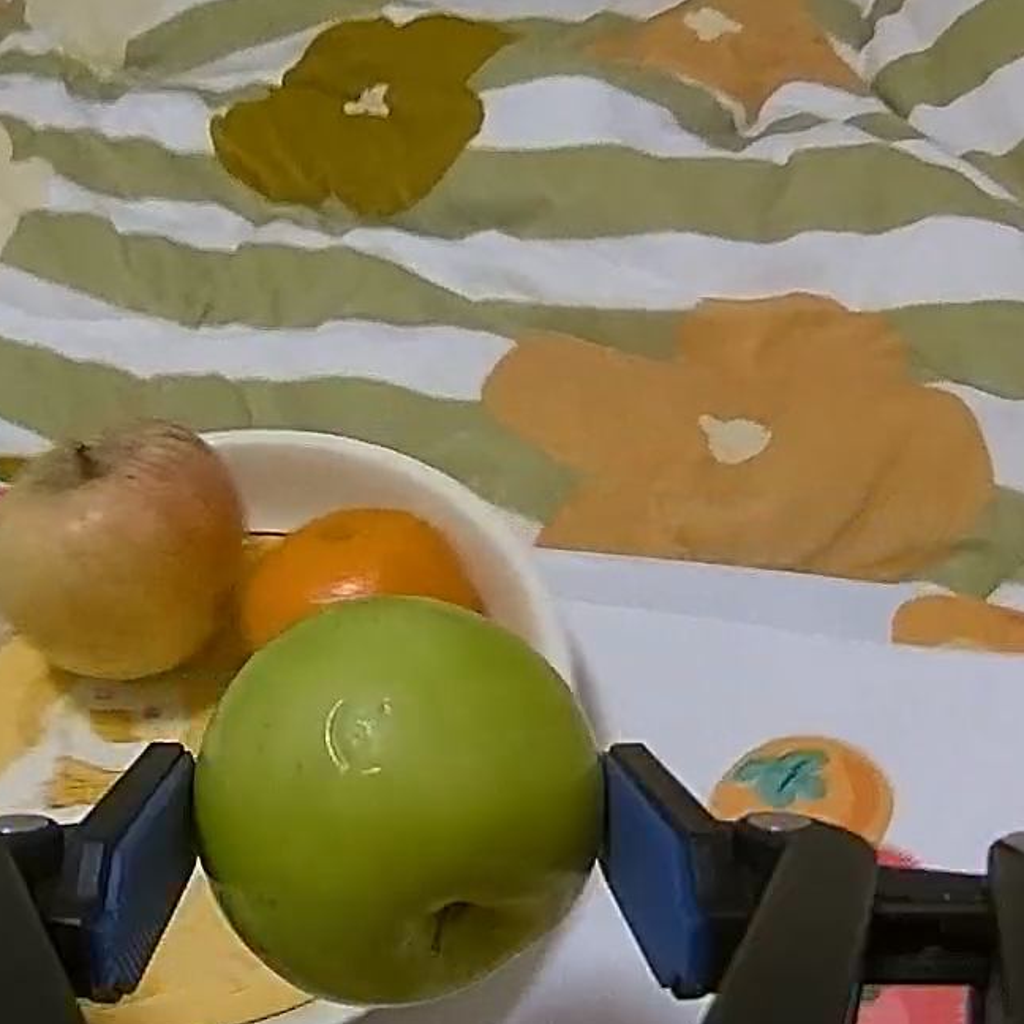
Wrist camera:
If the image's left-right axis were kept as is, which side of the red apple at [117, 539] would the green apple at [399, 789] be on: left or right?
A) right B) left
A
Would a leftward swipe starting at the green apple at [399, 789], as seen by the camera, head toward the red apple at [117, 539]?
A) yes B) no
A
Suppose someone insists the green apple at [399, 789] is not closer to the camera than the red apple at [117, 539]. Are they wrong or right?
A) wrong B) right
A
Does the green apple at [399, 789] miss out on being the less distant of it and the red apple at [117, 539] from the lens?
A) no B) yes
A
